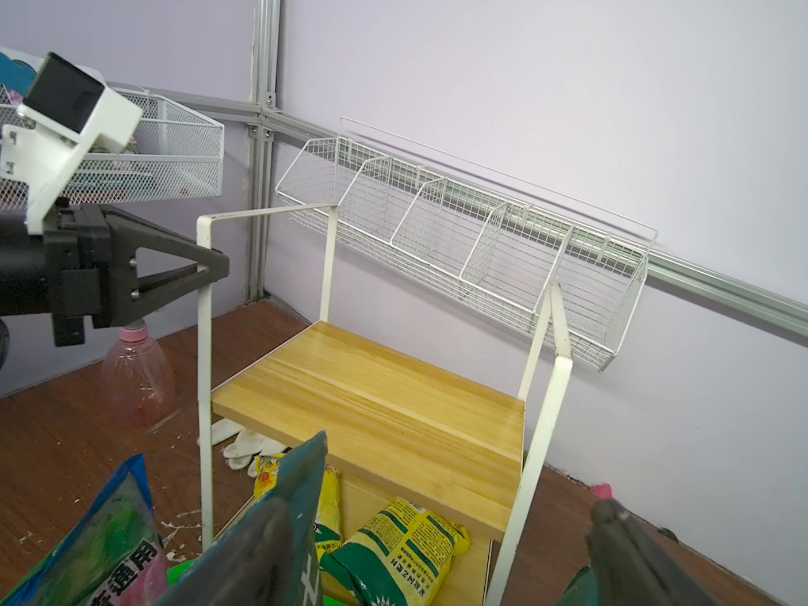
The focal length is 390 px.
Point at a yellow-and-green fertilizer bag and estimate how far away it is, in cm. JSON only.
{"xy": [391, 564], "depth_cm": 40.4}
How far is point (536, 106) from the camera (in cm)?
56.2
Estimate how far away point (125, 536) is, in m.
0.247
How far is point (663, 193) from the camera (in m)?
0.520
